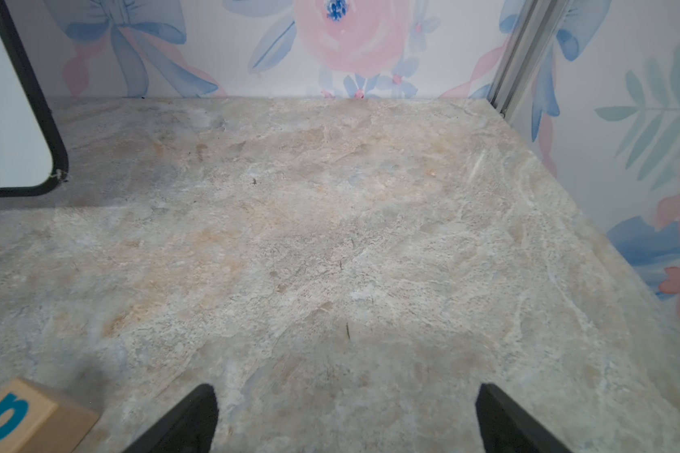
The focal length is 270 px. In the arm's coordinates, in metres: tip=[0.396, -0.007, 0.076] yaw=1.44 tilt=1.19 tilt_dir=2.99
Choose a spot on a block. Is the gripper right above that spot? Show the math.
Block: pixel (34, 424)
Going straight down, the gripper lands at: (346, 434)
Gap right in the image ≈ -0.131 m
Gap up in the image ≈ -0.004 m
Image right, in the arm's axes = (cos(yaw), sin(yaw)) = (cos(1.44), sin(1.44)) = (0.130, 0.991)
Image up, in the arm's axes = (-sin(yaw), cos(yaw)) = (-0.991, 0.130)
Move = gap right · image right + gap up · image up = -0.131 · (0.130, 0.991) + (-0.004) · (-0.991, 0.130) = (-0.013, -0.130) m
New position = tip + move = (0.396, -0.007) + (-0.013, -0.130) = (0.383, -0.137) m
Length of the move = √((-0.013)² + (-0.130)²) = 0.131 m
Lined up (within 0.02 m)? 0.131 ≥ 0.02, so no
